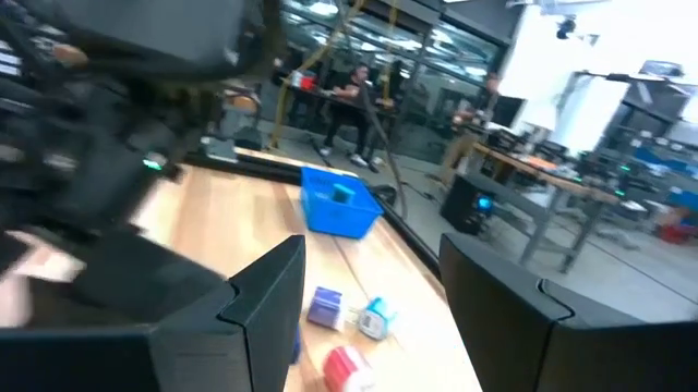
The distance between the camera and point 461,43 comes out to 5.33 m.
Taking depth into account, point 562,169 and point 650,123 are 1.64 m apart.
Seen from the camera, point 417,35 lies at a depth of 5.05 m.
Measured from the camera, point 649,89 is 3.97 m away.
Looking at point 650,123 and point 443,309, the camera sits closer to point 443,309.
distance from point 443,309 to point 553,211 is roughly 3.16 m
The distance between the lens and point 553,211 is 3.11 m.
